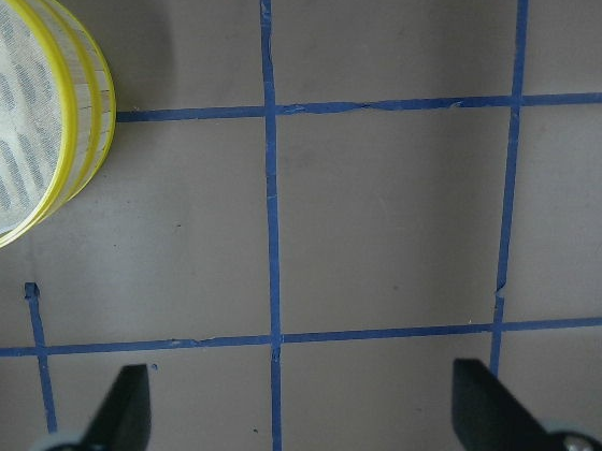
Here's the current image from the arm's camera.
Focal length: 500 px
- Aligning with the yellow-rimmed round steamer tray at (15, 96). Lateral correction? Vertical correction?
- 0.198 m to the left, 0.107 m up
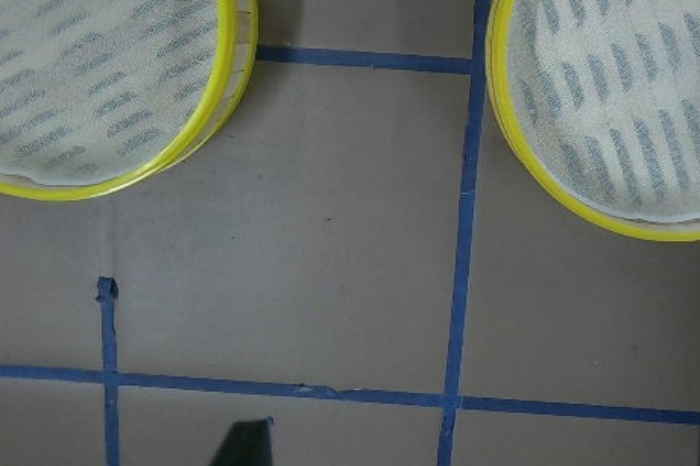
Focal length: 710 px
- Aligning with the yellow-rimmed round steamer tray at (687, 35). Lateral correction? Vertical correction?
- 0.147 m to the right, 0.115 m up
